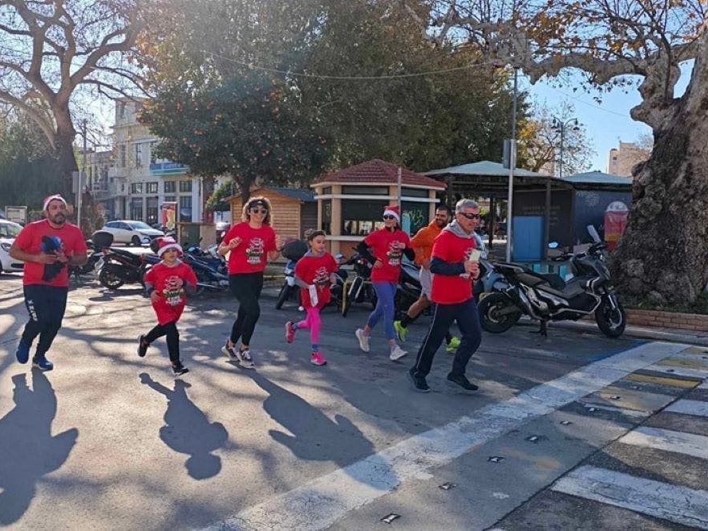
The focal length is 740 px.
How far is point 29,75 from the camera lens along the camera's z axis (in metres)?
25.4

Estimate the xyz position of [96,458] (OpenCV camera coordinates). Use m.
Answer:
(-1.71, 1.28, 4.95)

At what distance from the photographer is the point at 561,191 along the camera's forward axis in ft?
96.1

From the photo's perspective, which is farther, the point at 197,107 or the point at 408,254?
the point at 197,107

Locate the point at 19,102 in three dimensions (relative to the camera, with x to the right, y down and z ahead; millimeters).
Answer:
(-12018, -5867, 26716)

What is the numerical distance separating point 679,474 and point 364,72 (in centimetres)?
1759

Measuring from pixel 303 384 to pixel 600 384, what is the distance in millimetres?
2938

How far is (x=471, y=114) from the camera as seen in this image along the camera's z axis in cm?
2998

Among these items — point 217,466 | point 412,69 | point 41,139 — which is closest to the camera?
point 217,466

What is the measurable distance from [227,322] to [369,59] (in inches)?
478

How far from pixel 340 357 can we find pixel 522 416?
9.47 ft

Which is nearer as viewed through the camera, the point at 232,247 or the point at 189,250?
the point at 232,247

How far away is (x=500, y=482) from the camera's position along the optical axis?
4572 millimetres

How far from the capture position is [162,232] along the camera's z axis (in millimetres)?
34791

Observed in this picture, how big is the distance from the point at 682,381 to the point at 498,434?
2936mm

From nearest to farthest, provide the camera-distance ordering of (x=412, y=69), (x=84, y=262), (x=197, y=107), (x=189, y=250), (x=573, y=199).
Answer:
1. (x=84, y=262)
2. (x=189, y=250)
3. (x=197, y=107)
4. (x=412, y=69)
5. (x=573, y=199)

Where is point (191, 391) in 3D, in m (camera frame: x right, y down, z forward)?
(-1.49, 1.15, 6.80)

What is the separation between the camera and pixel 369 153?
23.5 m

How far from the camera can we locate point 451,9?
16.0 meters

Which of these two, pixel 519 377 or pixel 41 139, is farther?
pixel 41 139

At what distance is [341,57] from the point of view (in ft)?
65.9

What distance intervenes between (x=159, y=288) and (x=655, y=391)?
493 cm

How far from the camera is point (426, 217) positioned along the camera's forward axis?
18.6m
